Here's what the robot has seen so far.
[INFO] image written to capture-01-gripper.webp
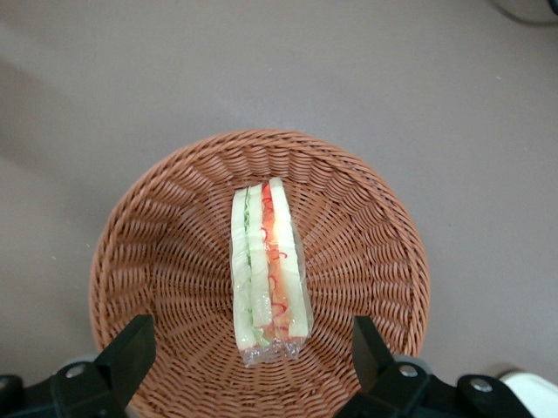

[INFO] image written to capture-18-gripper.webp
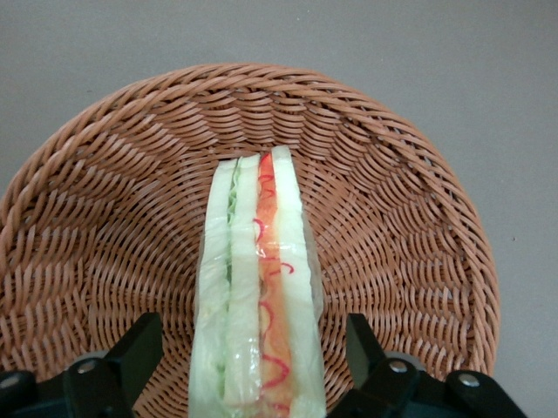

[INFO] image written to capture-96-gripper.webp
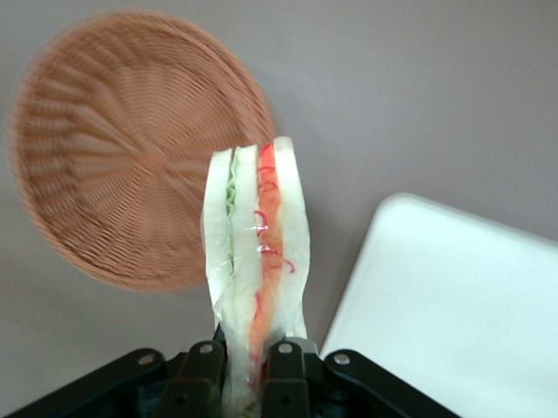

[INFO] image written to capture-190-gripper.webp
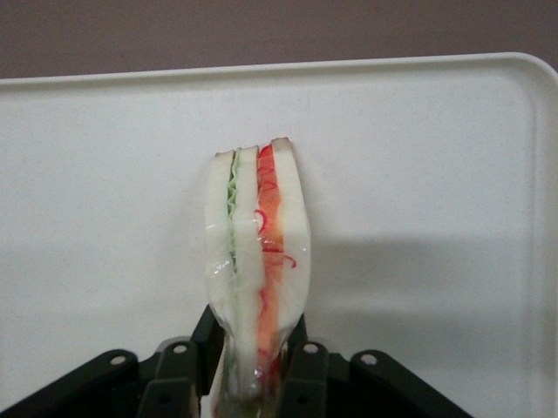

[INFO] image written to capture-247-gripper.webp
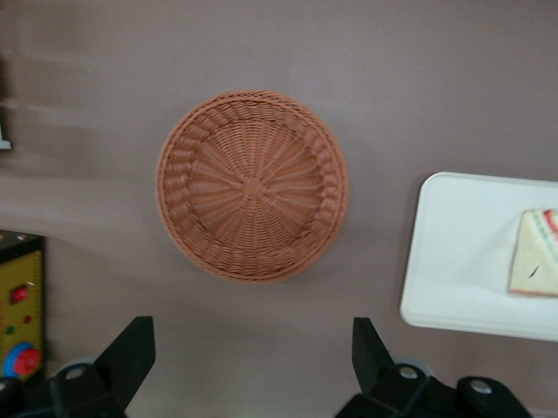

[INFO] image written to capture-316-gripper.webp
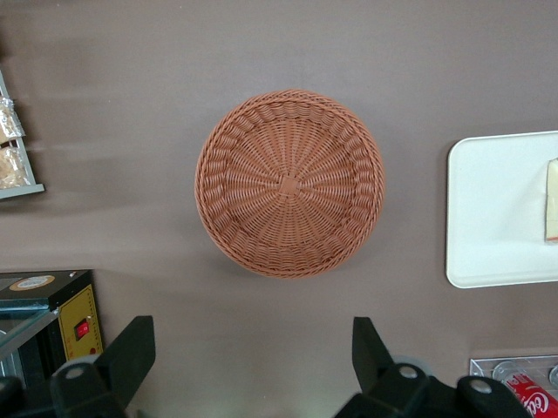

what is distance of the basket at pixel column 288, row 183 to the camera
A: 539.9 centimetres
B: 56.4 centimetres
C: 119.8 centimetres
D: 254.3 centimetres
B
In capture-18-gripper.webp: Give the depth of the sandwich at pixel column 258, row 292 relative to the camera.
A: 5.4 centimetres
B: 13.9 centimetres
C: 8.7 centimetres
B
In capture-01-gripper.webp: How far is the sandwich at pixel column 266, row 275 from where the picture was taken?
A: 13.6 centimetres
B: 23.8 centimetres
B
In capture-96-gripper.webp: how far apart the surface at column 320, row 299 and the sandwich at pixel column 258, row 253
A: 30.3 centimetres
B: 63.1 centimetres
A
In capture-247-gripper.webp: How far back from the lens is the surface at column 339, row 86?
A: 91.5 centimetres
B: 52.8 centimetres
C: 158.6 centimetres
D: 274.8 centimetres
B
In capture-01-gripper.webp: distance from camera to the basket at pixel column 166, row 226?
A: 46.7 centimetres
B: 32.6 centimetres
B
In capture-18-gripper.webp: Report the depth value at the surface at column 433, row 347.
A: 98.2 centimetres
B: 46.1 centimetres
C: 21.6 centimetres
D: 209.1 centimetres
C
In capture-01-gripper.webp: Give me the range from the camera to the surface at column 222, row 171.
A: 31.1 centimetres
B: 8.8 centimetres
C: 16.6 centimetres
A
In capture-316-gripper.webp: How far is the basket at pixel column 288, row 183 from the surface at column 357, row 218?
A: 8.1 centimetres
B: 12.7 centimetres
B
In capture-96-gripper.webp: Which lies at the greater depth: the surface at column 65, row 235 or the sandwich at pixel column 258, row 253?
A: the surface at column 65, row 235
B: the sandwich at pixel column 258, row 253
A
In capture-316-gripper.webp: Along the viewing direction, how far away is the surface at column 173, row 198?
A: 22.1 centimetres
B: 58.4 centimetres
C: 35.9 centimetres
B
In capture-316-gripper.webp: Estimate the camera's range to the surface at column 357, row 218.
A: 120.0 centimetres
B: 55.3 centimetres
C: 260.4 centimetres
B
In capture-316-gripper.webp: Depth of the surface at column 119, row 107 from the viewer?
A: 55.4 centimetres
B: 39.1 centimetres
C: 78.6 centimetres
A
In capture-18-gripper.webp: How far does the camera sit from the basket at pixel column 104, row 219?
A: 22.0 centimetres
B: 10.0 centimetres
A
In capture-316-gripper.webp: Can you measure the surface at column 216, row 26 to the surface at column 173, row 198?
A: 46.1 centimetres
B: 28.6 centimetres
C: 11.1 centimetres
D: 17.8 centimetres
B
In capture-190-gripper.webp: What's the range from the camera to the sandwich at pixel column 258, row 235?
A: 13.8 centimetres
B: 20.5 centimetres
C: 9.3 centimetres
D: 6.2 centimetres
A
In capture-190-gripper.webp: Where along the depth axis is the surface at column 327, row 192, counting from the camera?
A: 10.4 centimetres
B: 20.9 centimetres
B
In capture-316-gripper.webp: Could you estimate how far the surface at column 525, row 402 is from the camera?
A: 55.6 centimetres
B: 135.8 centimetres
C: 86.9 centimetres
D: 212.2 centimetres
A
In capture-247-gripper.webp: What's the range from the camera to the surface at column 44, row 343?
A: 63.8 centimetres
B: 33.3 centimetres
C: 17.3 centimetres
A
